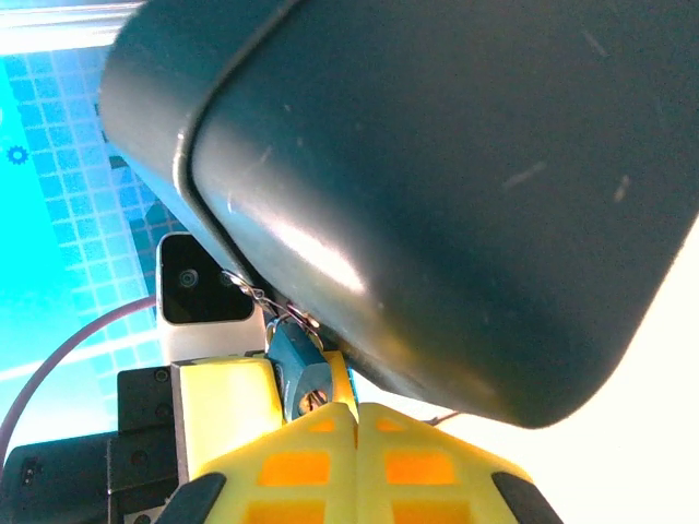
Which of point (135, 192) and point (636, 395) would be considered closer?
point (636, 395)

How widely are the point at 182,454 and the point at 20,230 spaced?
0.715 m

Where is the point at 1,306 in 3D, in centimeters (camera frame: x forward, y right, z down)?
(65.4, -54.0, 6.2)

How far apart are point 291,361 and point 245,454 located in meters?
0.049

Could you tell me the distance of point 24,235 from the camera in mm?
661

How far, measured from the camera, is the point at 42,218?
0.667 meters

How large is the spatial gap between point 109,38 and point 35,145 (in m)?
0.206

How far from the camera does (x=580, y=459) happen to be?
0.743 ft

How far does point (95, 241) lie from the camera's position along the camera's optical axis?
68.8cm

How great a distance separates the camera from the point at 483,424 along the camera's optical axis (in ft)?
1.064

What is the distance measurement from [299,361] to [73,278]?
28.06 inches

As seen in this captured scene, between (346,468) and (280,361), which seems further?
(280,361)

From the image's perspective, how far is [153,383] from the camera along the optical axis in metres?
0.176

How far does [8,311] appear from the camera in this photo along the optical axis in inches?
25.85

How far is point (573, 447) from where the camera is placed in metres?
0.230

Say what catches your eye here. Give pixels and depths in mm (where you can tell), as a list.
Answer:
- small blue padlock (295, 366): 114 mm
- dark rounded tin (459, 186)

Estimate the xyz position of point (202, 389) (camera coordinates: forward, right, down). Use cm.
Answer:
(12.7, -4.4, 3.6)

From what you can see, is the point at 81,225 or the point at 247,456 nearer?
the point at 247,456
